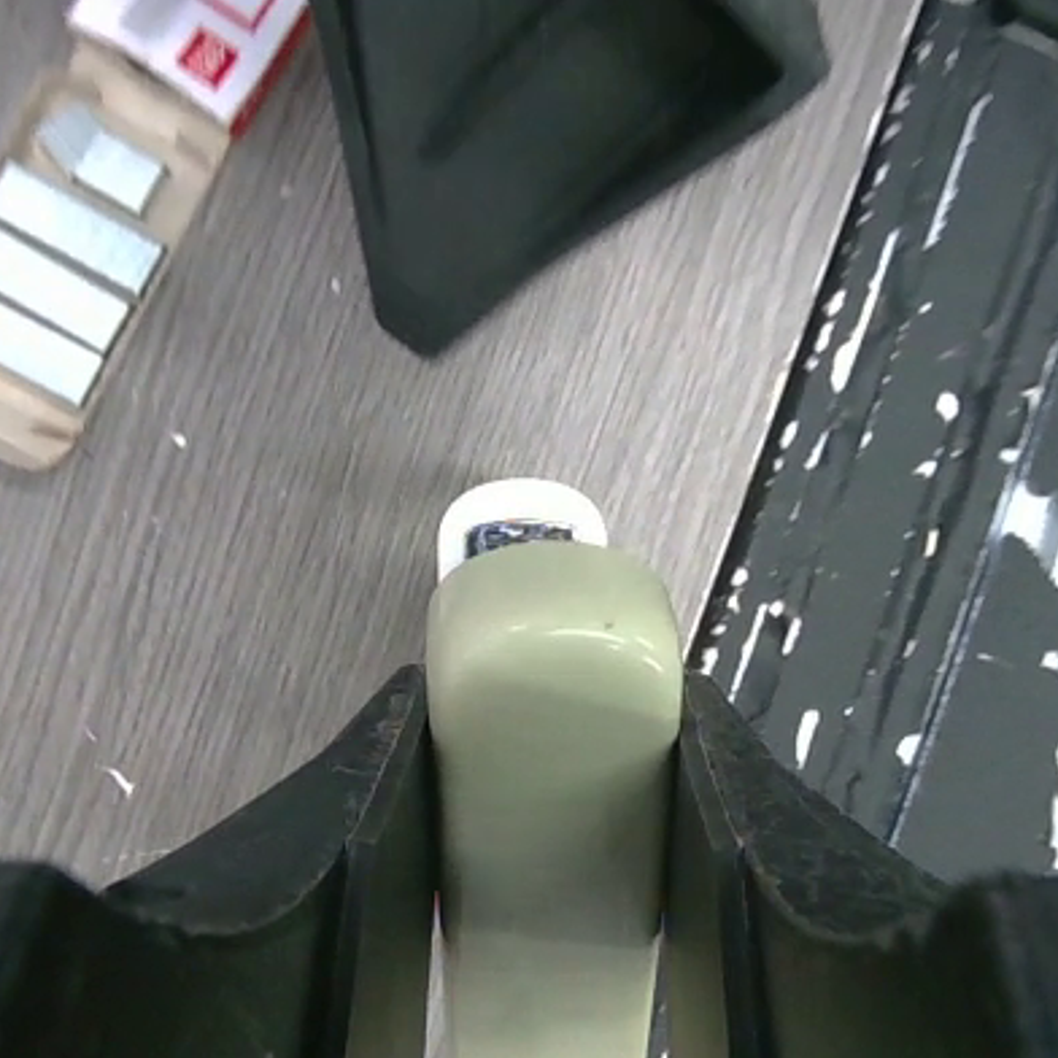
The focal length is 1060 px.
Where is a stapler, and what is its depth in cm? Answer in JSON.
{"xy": [546, 999], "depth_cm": 11.9}
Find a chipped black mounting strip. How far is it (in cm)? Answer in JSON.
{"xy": [986, 635], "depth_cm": 26.3}
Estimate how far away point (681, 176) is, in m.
0.129
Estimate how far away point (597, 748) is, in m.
0.111
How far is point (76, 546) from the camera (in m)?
0.236
